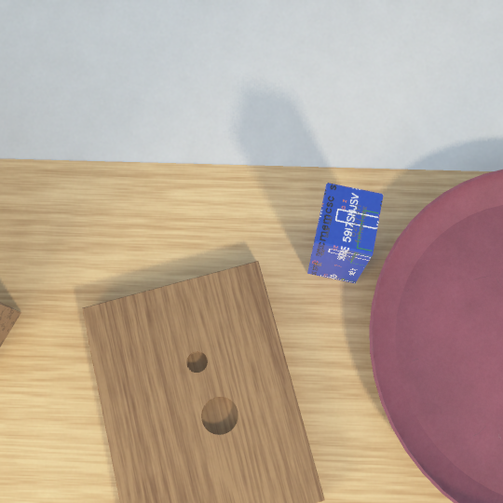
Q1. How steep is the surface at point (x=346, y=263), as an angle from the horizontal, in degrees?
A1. 90

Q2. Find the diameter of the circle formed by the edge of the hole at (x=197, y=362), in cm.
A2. 1.2

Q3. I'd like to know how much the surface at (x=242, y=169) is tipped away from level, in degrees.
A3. 1

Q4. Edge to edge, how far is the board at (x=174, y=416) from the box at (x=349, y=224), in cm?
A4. 2.7

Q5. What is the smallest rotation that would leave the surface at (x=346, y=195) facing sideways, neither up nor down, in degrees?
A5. 90

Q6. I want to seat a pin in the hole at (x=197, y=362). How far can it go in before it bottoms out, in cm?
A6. 0.5

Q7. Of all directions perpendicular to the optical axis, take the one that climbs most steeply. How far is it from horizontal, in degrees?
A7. 15

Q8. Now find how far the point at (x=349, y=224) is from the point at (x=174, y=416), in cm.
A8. 14.2

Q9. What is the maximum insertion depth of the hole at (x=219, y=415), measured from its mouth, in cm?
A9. 0.6

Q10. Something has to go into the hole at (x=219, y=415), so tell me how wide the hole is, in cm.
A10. 2.0

